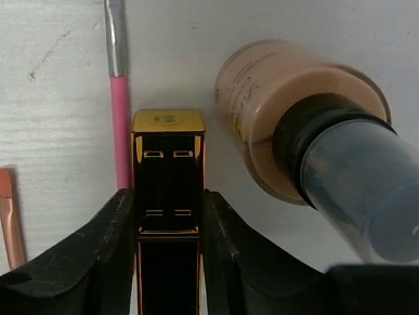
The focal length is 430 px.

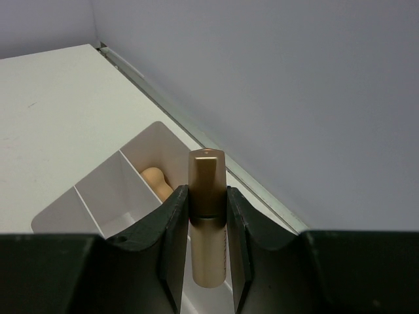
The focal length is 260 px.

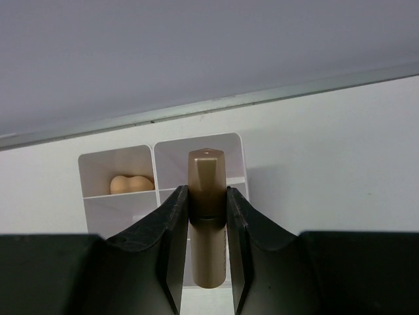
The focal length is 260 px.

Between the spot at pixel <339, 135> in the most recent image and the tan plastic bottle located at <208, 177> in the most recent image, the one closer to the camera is the tan plastic bottle located at <208, 177> in the most recent image.
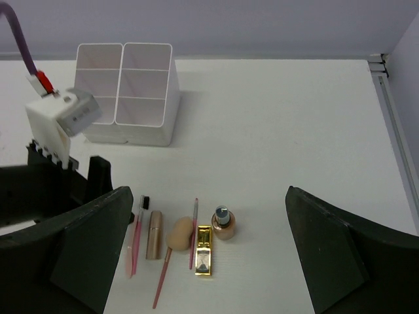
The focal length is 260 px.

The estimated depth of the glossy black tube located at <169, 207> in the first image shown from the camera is 13 centimetres.
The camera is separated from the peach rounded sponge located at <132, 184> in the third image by 34 centimetres.
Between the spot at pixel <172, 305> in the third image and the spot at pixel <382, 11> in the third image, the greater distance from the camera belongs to the spot at pixel <382, 11> in the third image.
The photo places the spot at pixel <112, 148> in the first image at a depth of 15 centimetres.
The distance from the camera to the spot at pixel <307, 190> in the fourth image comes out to 45 centimetres.
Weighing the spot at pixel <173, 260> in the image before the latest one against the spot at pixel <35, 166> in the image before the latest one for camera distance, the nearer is the spot at pixel <173, 260> in the image before the latest one.
